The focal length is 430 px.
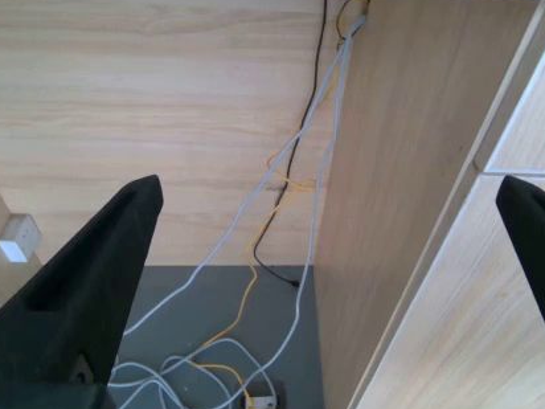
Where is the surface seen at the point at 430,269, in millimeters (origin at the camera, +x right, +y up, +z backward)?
(156, -64, -419)

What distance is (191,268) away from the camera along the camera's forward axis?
117.7 centimetres

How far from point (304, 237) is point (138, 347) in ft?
1.576

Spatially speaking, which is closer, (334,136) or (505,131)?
(505,131)

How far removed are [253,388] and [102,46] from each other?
0.771 m

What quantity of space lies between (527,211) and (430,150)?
0.324m

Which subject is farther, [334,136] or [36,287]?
[334,136]

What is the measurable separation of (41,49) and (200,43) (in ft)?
0.896

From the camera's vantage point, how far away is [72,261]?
0.312 feet

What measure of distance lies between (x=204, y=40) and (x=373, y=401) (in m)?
0.655

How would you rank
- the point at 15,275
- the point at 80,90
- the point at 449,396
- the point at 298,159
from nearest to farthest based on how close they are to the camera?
1. the point at 449,396
2. the point at 80,90
3. the point at 298,159
4. the point at 15,275

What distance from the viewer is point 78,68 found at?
800 mm

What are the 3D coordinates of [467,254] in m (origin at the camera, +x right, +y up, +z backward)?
(0.185, -0.048, -0.401)

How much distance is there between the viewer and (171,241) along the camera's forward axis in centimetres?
113.7

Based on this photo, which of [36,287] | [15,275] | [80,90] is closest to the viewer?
[36,287]

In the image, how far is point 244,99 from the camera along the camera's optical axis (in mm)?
836

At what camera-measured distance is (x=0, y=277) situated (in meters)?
1.015

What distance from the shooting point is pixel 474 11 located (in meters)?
0.335

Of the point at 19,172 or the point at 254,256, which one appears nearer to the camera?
the point at 19,172

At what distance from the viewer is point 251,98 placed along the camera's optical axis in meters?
0.833

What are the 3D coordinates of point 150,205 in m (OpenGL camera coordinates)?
(-0.033, -0.001, -0.122)

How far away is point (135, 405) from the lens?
3.233 feet

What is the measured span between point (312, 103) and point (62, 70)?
17.84 inches
